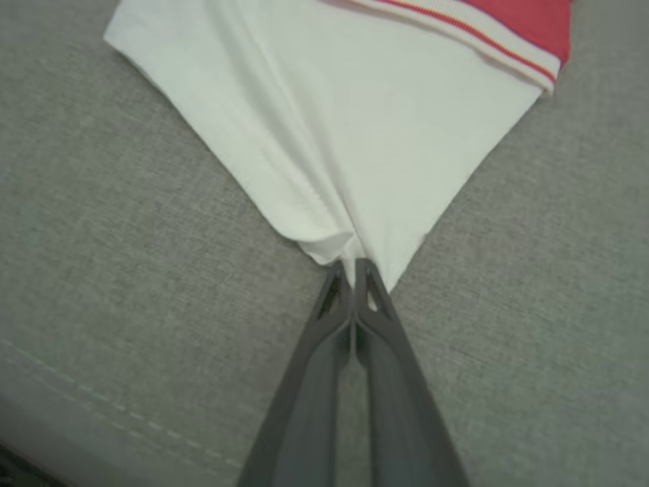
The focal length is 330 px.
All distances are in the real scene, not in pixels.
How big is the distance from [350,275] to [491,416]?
56 millimetres

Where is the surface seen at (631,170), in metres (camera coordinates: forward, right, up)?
(0.118, 0.116, 0.028)

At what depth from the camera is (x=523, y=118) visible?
0.123 m

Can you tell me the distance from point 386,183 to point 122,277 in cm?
8.7

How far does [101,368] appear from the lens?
0.095 meters

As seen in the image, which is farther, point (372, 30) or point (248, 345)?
point (372, 30)

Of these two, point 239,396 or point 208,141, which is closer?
point 239,396

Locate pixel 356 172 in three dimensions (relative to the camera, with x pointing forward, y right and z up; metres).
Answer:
(0.110, 0.011, 0.024)

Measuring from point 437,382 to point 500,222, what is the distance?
55 mm

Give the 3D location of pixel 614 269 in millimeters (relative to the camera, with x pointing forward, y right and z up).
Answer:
(104, 96, -9)

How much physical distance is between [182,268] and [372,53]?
103 millimetres

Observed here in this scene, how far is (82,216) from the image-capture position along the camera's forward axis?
0.108 metres

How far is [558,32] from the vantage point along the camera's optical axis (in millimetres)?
130

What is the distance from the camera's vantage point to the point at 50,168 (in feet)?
0.367

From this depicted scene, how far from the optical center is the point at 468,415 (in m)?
0.091

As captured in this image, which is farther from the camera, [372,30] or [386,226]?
[372,30]

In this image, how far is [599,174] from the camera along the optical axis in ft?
0.380

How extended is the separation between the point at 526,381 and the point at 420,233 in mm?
53

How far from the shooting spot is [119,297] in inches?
3.97

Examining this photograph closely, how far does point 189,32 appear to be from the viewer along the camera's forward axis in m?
0.123
